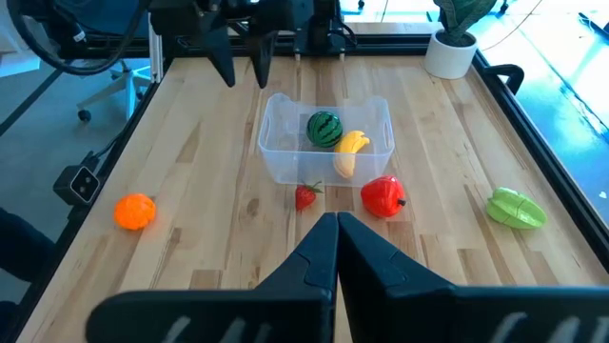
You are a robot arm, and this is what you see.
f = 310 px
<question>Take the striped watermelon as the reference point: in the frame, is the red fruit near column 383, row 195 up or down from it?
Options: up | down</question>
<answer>down</answer>
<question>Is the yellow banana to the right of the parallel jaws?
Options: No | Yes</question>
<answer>Yes</answer>
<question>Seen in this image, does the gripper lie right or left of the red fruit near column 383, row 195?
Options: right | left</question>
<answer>left</answer>
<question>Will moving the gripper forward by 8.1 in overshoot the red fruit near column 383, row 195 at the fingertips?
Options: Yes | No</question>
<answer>No</answer>
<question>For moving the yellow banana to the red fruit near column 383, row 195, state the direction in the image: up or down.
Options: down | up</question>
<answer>down</answer>
